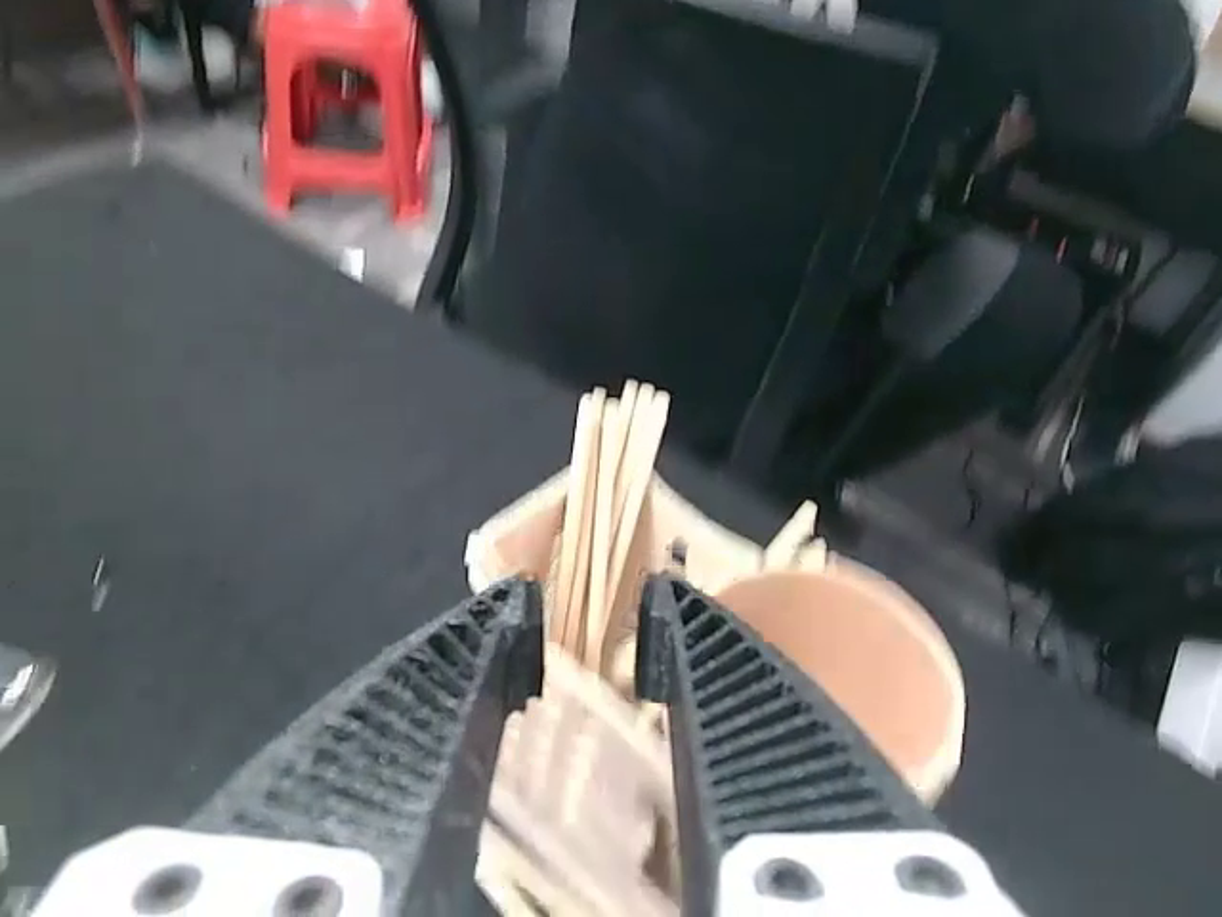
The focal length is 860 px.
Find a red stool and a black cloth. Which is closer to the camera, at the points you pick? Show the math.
Red stool: pixel (371, 39), depth ≈ 166.2 cm
Black cloth: pixel (277, 449), depth ≈ 47.1 cm
Comparison: 47.1 < 166.2
Closer to the camera: black cloth
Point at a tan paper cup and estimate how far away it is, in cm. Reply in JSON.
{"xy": [850, 629], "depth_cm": 26.0}
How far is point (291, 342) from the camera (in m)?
0.522
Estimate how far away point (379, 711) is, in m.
0.098
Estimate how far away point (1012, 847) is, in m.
0.386
